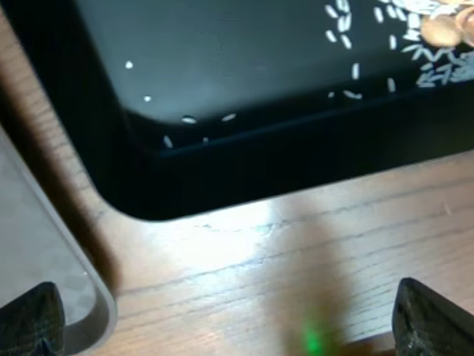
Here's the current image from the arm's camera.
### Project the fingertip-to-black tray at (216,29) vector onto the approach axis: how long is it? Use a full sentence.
Along the tool axis, the black tray at (216,29) sits beyond the tool tip by 11.3 cm.

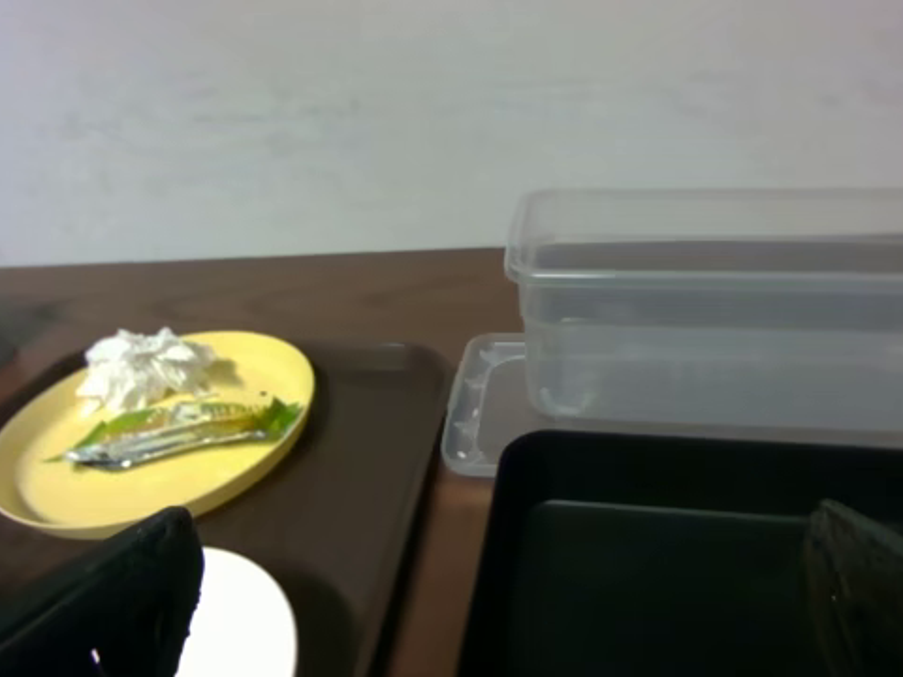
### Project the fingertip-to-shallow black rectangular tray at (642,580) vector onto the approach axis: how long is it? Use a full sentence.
Along the tool axis, the shallow black rectangular tray at (642,580) sits beyond the tool tip by 13.3 cm.

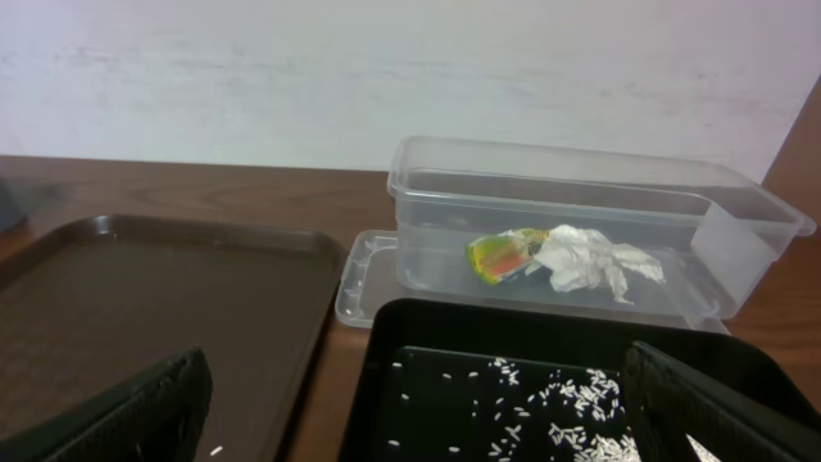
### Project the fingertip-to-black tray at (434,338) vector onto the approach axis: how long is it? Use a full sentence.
Along the tool axis, the black tray at (434,338) sits beyond the tool tip by 18.3 cm.

